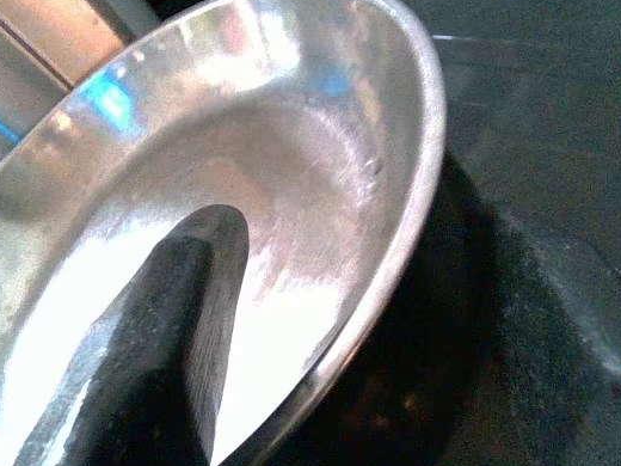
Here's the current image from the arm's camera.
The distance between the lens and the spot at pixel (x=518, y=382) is 7.8 cm.
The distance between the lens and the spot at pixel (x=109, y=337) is 6.1 cm.
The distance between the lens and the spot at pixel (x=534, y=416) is 7.3 cm.
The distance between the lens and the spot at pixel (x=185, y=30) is 17.5 cm.
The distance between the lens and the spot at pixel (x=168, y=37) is 17.9 cm.
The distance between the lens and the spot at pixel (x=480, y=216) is 9.3 cm.
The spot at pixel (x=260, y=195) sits 15.8 cm from the camera.
